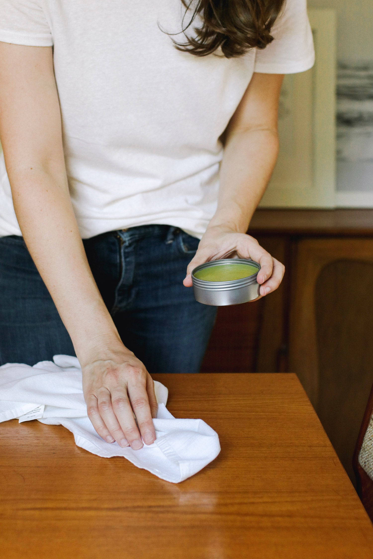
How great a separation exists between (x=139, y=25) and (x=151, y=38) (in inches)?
1.1

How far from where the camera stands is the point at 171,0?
0.82 m

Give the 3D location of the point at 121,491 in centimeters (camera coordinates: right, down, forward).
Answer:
(-7, 24, 54)

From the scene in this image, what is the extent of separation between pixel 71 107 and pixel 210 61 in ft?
0.87

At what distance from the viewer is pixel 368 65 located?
1.87m

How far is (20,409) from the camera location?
0.68 m

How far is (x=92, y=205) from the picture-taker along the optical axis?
0.92m

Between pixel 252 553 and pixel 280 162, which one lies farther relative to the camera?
pixel 280 162

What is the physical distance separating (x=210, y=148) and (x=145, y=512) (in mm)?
698

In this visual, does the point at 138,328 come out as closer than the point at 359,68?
Yes

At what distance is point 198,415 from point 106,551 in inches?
10.5

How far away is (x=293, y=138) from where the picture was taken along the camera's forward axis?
187 cm

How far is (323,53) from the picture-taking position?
179 centimetres

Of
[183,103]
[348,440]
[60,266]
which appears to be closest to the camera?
[60,266]

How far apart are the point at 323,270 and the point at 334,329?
0.72 ft

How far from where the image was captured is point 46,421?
674mm

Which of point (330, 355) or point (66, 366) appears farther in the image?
point (330, 355)

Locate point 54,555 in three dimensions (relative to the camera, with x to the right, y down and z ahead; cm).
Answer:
(-12, 26, 45)

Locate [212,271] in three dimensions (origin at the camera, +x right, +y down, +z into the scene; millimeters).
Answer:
(43, -13, 770)

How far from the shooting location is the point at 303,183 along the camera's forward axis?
1.89 m

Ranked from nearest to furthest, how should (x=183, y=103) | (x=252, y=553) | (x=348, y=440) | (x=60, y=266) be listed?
(x=252, y=553), (x=60, y=266), (x=183, y=103), (x=348, y=440)

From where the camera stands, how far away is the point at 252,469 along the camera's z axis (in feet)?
1.87

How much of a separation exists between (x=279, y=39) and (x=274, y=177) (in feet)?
3.16
